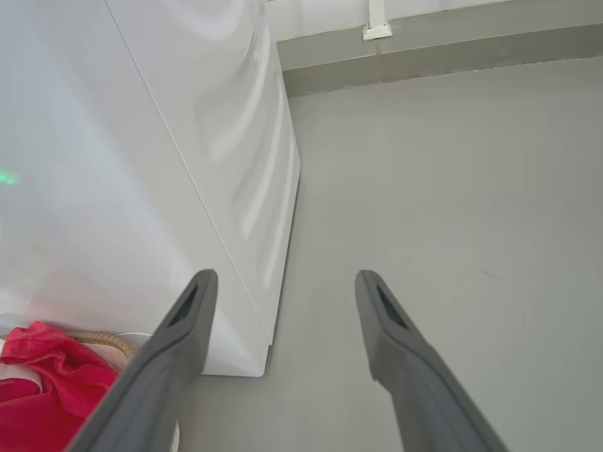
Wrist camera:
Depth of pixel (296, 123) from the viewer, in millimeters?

The depth is 818 millimeters.

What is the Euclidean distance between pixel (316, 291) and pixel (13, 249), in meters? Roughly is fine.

~0.35 meters

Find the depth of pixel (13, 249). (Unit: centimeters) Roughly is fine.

25 centimeters or so.

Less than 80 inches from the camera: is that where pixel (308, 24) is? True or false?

True.

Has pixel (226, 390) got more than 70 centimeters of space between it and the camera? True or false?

False.

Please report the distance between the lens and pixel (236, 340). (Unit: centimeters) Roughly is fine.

33 centimeters, roughly.

